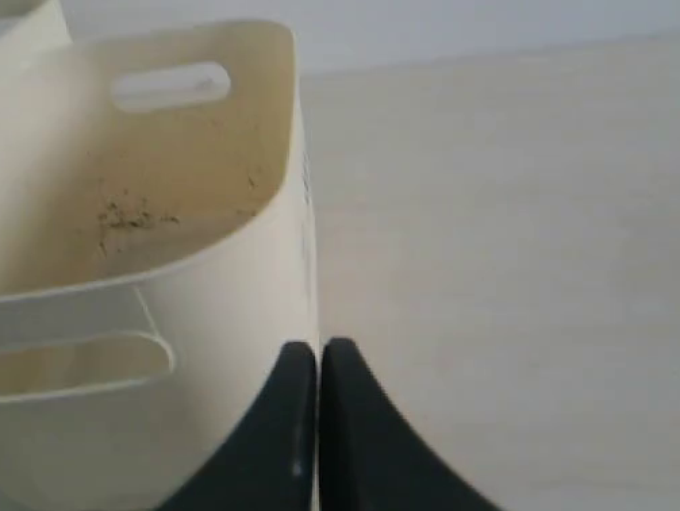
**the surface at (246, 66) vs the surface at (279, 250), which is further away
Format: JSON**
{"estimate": "surface at (246, 66)"}

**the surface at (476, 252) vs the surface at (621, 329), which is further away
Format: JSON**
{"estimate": "surface at (476, 252)"}

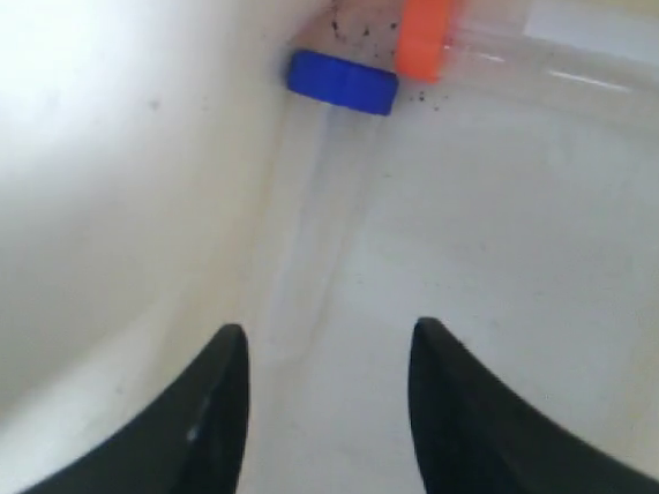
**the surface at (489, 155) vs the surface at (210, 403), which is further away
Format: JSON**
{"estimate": "surface at (489, 155)"}

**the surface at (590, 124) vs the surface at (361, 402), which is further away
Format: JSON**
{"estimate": "surface at (361, 402)"}

